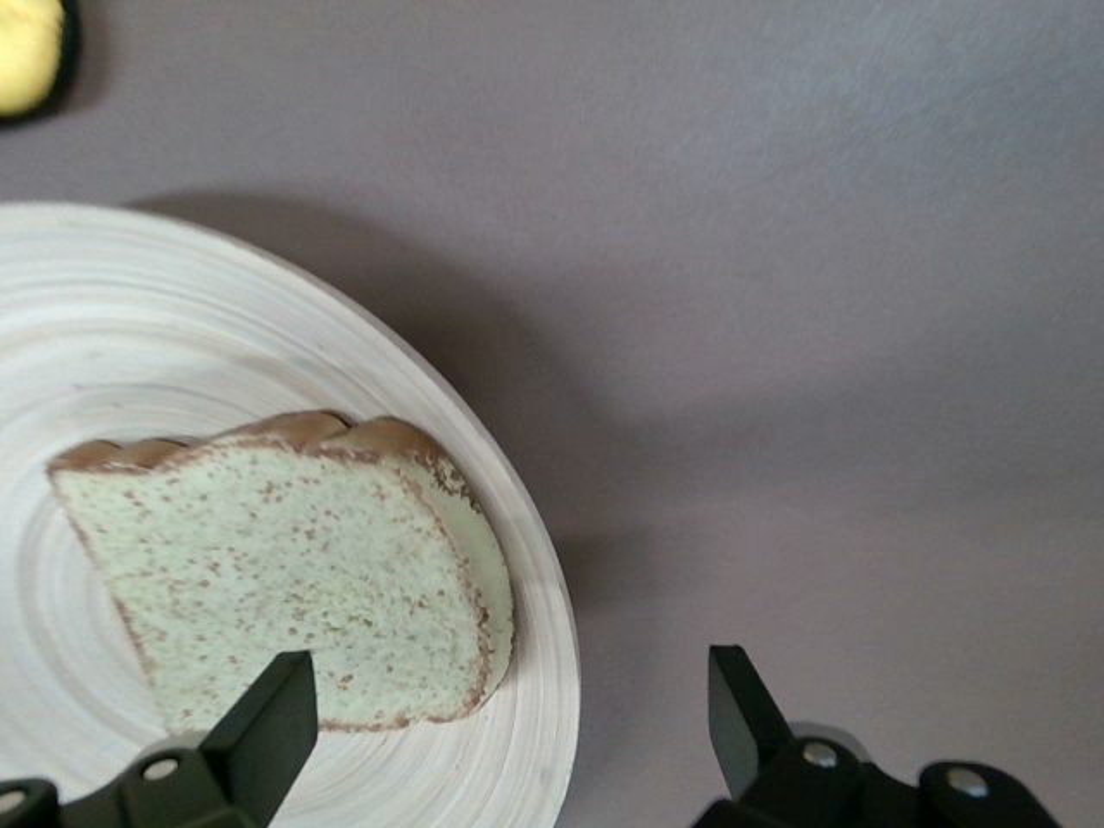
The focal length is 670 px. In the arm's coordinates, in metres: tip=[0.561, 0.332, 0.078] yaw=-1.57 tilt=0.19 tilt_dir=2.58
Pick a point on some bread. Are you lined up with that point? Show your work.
Bread: at (313, 533)
Where the gripper would land: (532, 575)
Offset right in the picture ≈ -0.067 m
Offset up in the picture ≈ 0.013 m
Picture right, in the arm's axes = (cos(yaw), sin(yaw)) = (cos(-1.57), sin(-1.57)) = (0.001, -1.000)
Picture up, in the arm's axes = (-sin(yaw), cos(yaw)) = (1.000, 0.001)
Move = offset right × picture right + offset up × picture up = -0.067 × (0.001, -1.000) + 0.013 × (1.000, 0.001) = (0.013, 0.067) m
Goal = tip + move = (0.561, 0.332) + (0.013, 0.067) = (0.574, 0.399) m
Distance to move = √(0.013² + 0.067²) = 0.068 m
Lined up (within 0.02 m)? 0.068 ≥ 0.02, so no
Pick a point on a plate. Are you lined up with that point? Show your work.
Plate: at (147, 326)
Where the gripper would land: (532, 575)
Offset right in the picture ≈ -0.119 m
Offset up in the picture ≈ 0.075 m
Picture right, in the arm's axes = (cos(yaw), sin(yaw)) = (cos(-1.57), sin(-1.57)) = (0.001, -1.000)
Picture up, in the arm's axes = (-sin(yaw), cos(yaw)) = (1.000, 0.001)
Move = offset right × picture right + offset up × picture up = -0.119 × (0.001, -1.000) + 0.075 × (1.000, 0.001) = (0.075, 0.119) m
Goal = tip + move = (0.561, 0.332) + (0.075, 0.119) = (0.636, 0.451) m
Distance to move = √(0.075² + 0.119²) = 0.141 m
Lined up (within 0.02 m)? 0.141 ≥ 0.02, so no
